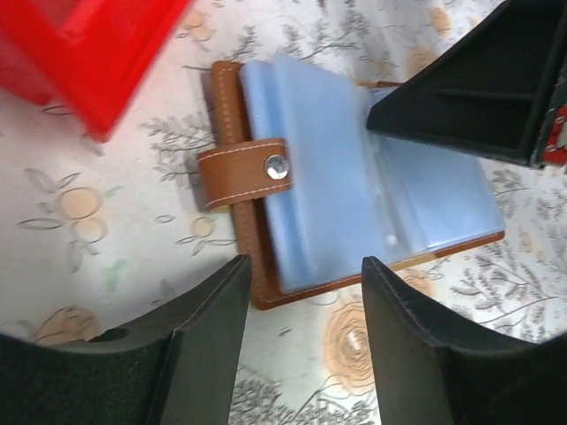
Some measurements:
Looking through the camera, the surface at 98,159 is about 14.1 cm away.
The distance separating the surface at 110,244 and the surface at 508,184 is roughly 25.1 cm.
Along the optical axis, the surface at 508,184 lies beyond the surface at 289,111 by 9.4 cm.
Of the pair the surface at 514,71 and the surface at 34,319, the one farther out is the surface at 514,71.
